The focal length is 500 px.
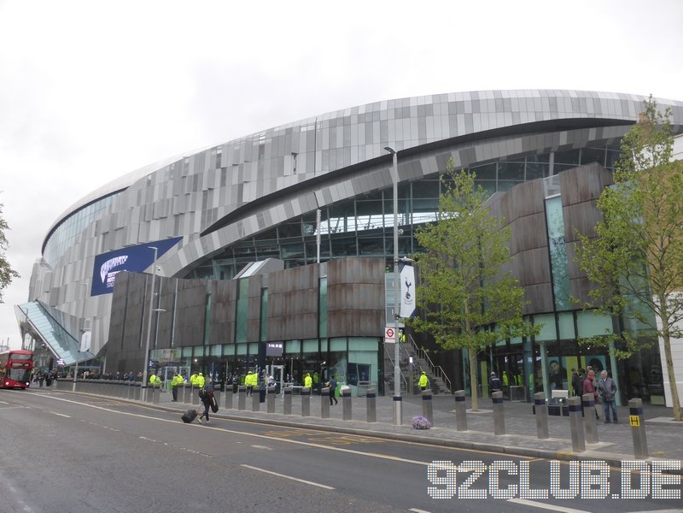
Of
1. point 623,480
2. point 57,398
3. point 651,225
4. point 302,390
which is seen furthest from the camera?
point 57,398

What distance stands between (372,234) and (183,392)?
25383 mm

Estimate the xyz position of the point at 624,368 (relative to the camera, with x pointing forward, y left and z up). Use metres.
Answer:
(21.80, -12.35, -4.90)

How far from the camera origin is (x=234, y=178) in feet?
205

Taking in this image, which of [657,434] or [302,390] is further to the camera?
[302,390]

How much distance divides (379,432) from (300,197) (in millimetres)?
38375

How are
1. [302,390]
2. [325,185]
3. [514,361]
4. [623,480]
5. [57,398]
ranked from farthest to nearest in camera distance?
[325,185]
[57,398]
[514,361]
[302,390]
[623,480]

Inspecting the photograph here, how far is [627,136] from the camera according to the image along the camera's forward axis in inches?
740

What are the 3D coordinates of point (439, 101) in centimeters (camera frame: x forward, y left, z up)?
(5369, -1051, 1666)

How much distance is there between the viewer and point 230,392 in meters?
26.7

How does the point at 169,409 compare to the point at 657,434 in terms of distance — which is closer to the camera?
the point at 657,434

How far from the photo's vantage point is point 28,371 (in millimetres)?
47125

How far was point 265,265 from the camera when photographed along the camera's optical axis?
47312mm

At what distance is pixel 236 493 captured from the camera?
7.46 metres

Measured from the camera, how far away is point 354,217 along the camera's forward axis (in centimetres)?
5094

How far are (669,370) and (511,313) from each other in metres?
8.41

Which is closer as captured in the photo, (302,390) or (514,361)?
(302,390)

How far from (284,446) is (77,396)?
33964 millimetres

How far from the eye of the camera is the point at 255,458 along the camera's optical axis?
1069 centimetres

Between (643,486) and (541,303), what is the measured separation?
16791 millimetres

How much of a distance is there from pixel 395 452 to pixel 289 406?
1154 cm

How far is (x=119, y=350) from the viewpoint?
6000cm

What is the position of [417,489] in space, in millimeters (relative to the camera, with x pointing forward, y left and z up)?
(7824, -1184, -3645)
